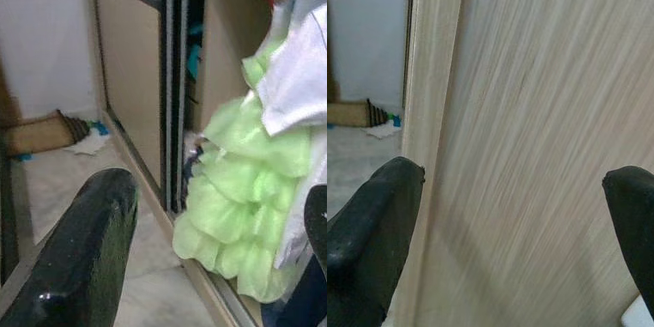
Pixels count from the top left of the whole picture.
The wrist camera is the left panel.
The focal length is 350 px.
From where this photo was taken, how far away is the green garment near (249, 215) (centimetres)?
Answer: It's about 66.2 cm away.
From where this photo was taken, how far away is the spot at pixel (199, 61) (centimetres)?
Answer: It's about 100.0 cm away.
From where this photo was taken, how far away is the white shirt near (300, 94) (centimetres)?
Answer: It's about 53.0 cm away.
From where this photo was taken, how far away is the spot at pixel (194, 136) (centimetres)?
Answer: It's about 102.1 cm away.
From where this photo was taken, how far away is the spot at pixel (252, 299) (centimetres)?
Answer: It's about 85.1 cm away.
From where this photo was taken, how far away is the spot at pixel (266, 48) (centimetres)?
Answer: It's about 62.9 cm away.
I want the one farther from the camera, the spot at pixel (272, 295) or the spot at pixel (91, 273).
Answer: The spot at pixel (272, 295).
